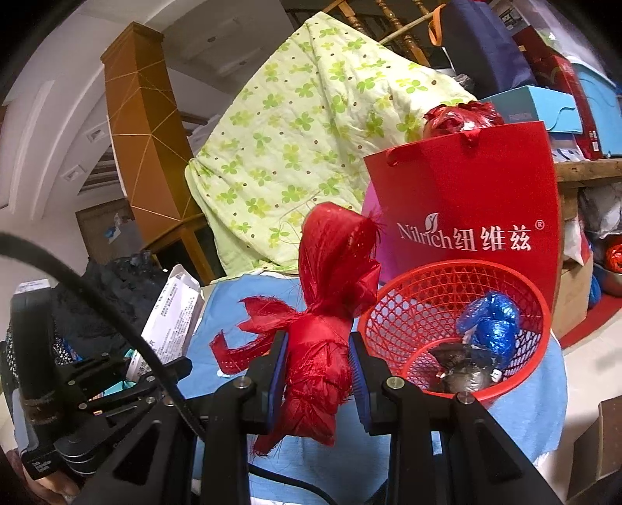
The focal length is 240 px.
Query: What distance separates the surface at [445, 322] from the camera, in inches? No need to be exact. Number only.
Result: 14
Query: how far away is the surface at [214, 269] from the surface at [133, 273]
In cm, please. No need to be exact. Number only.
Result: 48
